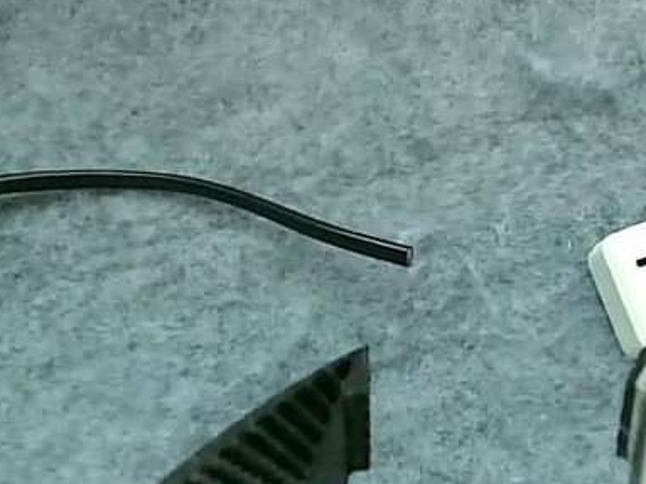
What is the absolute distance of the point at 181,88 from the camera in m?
0.21

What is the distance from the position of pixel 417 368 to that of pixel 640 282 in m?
0.06

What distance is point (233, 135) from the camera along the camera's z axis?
8.05 inches

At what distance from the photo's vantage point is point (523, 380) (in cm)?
18.0

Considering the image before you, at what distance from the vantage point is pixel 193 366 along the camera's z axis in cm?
19.5

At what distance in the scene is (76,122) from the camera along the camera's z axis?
21.3cm

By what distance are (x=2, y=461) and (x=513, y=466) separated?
126 millimetres

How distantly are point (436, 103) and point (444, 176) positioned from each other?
0.064 ft

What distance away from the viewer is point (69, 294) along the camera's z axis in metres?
0.20

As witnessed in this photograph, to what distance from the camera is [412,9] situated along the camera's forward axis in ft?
0.66

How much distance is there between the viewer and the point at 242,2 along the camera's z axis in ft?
0.69

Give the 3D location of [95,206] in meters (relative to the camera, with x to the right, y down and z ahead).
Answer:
(-0.059, -0.009, 0.207)

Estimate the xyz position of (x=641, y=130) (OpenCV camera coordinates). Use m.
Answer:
(0.079, -0.028, 0.184)

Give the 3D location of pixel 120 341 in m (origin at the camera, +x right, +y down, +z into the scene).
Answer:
(-0.051, 0.025, 0.199)

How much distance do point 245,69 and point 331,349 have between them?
3.07 inches

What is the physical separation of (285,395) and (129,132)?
115mm

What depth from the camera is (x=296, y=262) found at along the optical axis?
0.638 feet

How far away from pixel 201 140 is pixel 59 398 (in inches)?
2.93
